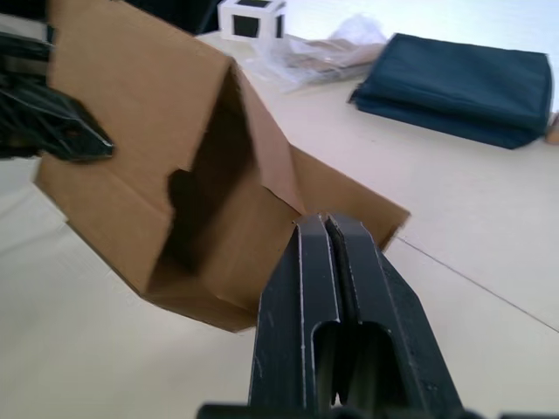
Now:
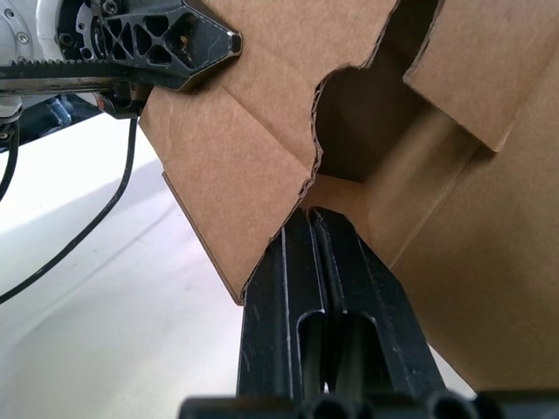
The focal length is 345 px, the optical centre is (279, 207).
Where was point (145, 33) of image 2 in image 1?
moved
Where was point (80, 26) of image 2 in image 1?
out of view
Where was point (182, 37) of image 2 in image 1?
moved
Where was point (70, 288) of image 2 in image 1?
out of view
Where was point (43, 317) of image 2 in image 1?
out of view
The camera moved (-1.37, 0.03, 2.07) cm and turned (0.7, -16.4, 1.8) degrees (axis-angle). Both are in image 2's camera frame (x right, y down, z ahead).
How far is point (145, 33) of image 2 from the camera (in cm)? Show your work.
Same point in image 1: it moved, so can't triangulate
Estimated depth ≈ 11.1 cm
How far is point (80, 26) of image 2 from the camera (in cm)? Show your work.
Same point in image 1: out of view, so can't triangulate
Estimated depth ≈ 13.9 cm
